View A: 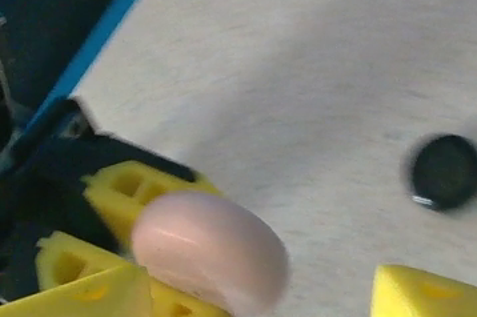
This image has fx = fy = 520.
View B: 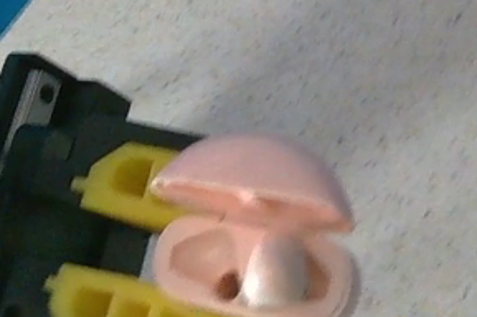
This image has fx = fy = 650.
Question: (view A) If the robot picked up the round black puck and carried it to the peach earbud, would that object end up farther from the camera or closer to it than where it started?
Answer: closer

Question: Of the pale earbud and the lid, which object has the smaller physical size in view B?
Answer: pale earbud

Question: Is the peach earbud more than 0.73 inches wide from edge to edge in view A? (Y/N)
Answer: Y

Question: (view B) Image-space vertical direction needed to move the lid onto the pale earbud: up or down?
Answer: down

